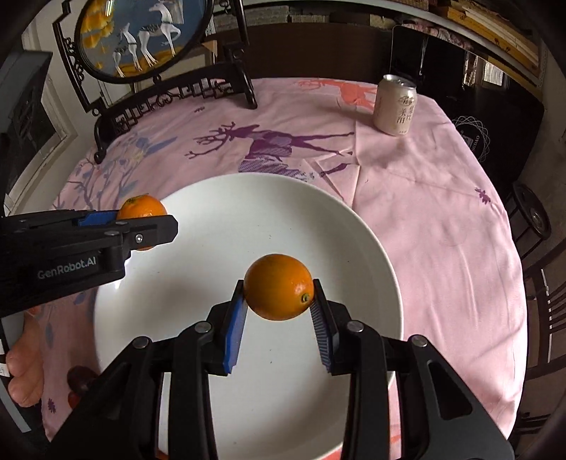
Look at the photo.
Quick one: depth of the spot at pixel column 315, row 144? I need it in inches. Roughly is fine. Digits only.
11
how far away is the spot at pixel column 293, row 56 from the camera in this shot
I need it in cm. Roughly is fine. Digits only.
77
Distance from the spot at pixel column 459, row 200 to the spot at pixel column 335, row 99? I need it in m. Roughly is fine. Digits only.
0.30
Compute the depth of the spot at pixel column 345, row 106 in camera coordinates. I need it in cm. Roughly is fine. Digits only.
34
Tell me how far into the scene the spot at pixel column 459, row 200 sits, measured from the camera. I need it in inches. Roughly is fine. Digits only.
8
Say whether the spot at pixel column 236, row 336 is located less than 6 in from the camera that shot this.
yes
